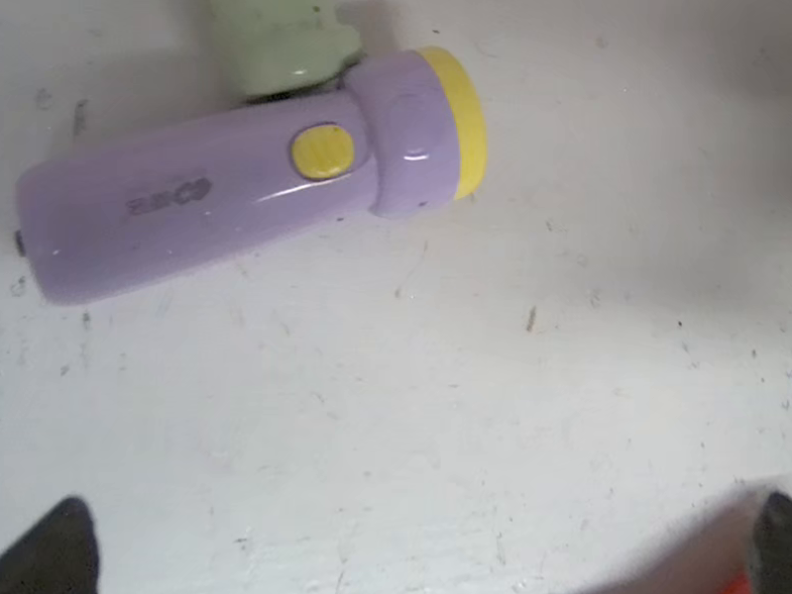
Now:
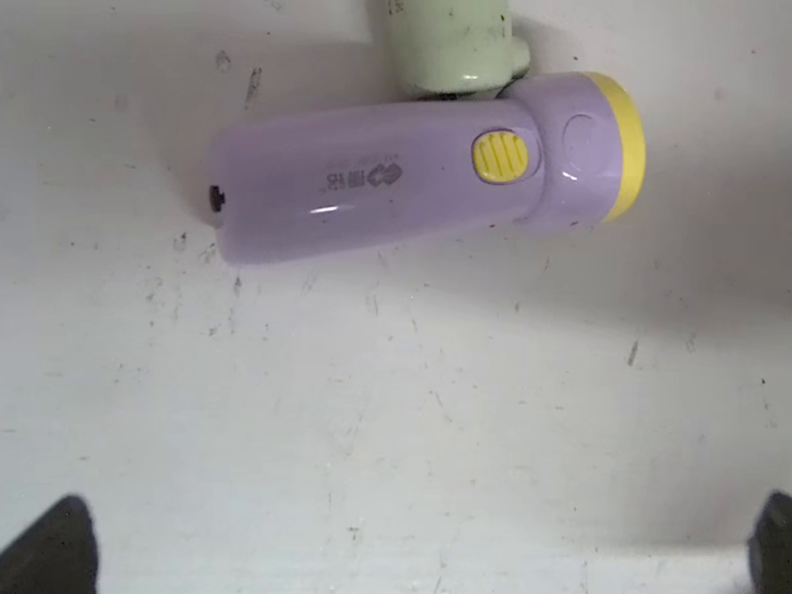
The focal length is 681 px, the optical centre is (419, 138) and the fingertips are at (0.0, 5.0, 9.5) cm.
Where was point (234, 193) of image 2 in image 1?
[34, 236]
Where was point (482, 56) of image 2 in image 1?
[302, 50]
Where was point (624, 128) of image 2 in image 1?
[455, 101]
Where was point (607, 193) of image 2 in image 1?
[450, 169]
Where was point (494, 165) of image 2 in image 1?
[316, 161]
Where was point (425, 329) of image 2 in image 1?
[298, 331]
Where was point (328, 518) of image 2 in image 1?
[212, 534]
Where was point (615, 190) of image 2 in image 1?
[456, 165]
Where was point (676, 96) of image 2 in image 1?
[553, 51]
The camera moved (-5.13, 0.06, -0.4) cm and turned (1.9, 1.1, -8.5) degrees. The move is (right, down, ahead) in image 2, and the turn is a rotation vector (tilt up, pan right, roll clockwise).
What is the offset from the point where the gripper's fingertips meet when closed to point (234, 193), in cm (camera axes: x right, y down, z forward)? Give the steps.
Same point in image 1: (34, 236)
Lens distortion: small
With the camera's turn undone = (34, 236) rotated by (-1.9, -1.1, 8.5) degrees = (3, 200)
Parallax in x = 3 − 234 = -231 px
Pixels from centre = 3 − 419 = -416 px
Depth = (focal length × move right − pixels from centre × move ahead) / parallax = (681 × (-5.13) − (-416) × (-0.4)) / (-231) = (-3493.53 − 166.4) / (-231) = -3659.93 / (-231) = 15.8 cm
Right of the camera = (x − centre x) × depth / focal length = (234 − 419) × 15.8 / 681 = -4.3 cm
Down from the camera = (y − centre y) × depth / focal length = (193 − 138) × 15.8 / 681 = 1.3 cm
Offset = (right, down, depth) − fingertips = (-4.3, 1.3, 15.8) − (0.0, 5.0, 9.5) = (-4.3, -3.7, 6.3) cm
Between the fingers? no
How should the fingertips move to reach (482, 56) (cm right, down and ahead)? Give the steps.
Same point in image 1: (302, 50)
Lens distortion: small
With the camera's turn undone = (302, 50) rotated by (-1.9, -1.1, 8.5) degrees = (302, 55)
Parallax in x = 302 − 482 = -180 px
Pixels from centre = 302 − 419 = -117 px
Depth = (focal length × move right − pixels from centre × move ahead) / parallax = (681 × (-5.13) − (-117) × (-0.4)) / (-180) = (-3493.53 − 46.8) / (-180) = -3540.33 / (-180) = 19.7 cm
Right of the camera ≈ 1.8 cm
Down from the camera ≈ -2.2 cm
Offset = (right, down, depth) − fingertips = (1.8, -2.2, 19.7) − (0.0, 5.0, 9.5) = (1.8, -7.2, 10.2) cm
Between the fingers? no
